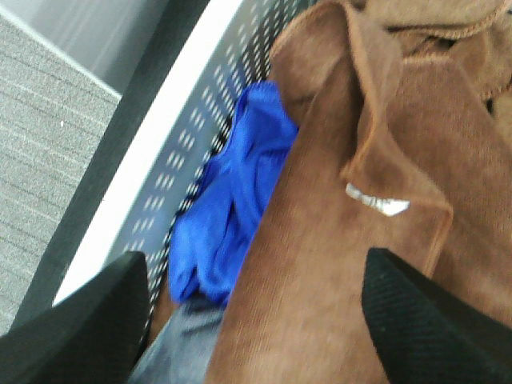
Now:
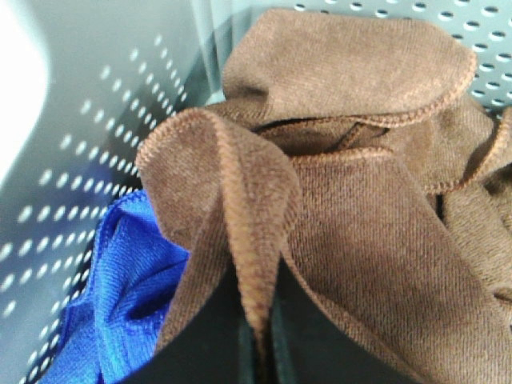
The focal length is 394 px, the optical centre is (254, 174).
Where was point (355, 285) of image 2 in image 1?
[418, 157]
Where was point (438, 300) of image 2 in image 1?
[483, 171]
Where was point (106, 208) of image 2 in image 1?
[240, 91]
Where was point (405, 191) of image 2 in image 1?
[462, 87]
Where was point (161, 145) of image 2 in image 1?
[292, 35]
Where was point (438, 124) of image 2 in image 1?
[491, 43]
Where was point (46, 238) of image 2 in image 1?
[223, 84]
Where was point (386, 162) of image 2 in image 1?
[448, 64]
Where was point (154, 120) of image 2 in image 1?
[276, 29]
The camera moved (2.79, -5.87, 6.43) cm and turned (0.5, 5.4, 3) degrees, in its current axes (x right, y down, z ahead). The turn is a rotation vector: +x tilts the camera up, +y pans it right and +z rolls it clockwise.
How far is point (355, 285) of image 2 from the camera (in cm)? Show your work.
In image 1: (418, 157)
Lens distortion: small
Without the rotation = (418, 157) rotated by (-0.5, -5.4, -3) degrees = (375, 154)
Shift in y = 154 - 285 = -131 px
Pixels from centre = 154 - 174 = -20 px
Depth = (focal length * move down - pixels from centre * move ahead) / shift = (394 * (-5.87) - (-20) * 6.43) / (-131) = (-2312.78 - (-128.6)) / (-131) = -2184.18 / (-131) = 16.7 cm
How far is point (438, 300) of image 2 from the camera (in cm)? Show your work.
In image 1: (483, 171)
Lens distortion: small
Without the rotation = (483, 171) rotated by (-0.5, -5.4, -3) degrees = (435, 164)
Shift in y = 164 - 300 = -136 px
Pixels from centre = 164 - 174 = -10 px
Depth = (focal length * move down - pixels from centre * move ahead) / shift = (394 * (-5.87) - (-10) * 6.43) / (-136) = (-2312.78 - (-64.3)) / (-136) = -2248.48 / (-136) = 16.5 cm
